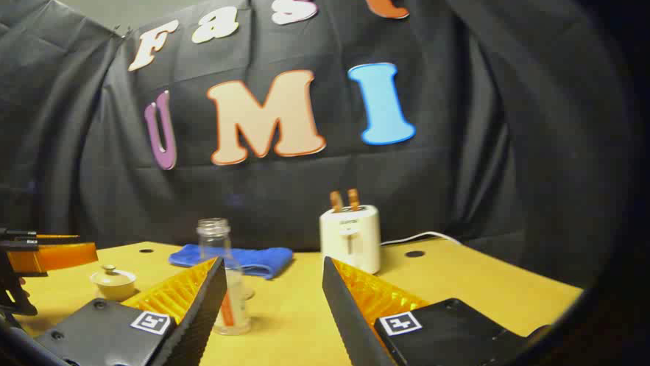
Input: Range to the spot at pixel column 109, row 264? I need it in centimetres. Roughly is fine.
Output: The distance between the lens and the spot at pixel column 109, row 264 is 45 centimetres.
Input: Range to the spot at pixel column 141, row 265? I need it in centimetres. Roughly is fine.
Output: From the lens, the spot at pixel column 141, row 265 is about 51 centimetres away.
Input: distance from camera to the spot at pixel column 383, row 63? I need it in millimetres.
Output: In camera coordinates, the spot at pixel column 383, row 63 has a depth of 674 millimetres.
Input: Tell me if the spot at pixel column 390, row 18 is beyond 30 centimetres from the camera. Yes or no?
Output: Yes
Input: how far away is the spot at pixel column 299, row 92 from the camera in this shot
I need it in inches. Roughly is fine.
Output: Relative to the camera, the spot at pixel column 299, row 92 sits at a depth of 27 inches.
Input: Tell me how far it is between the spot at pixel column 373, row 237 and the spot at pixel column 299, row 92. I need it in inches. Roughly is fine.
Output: The 3D distance between the spot at pixel column 373, row 237 and the spot at pixel column 299, row 92 comes to 21 inches.
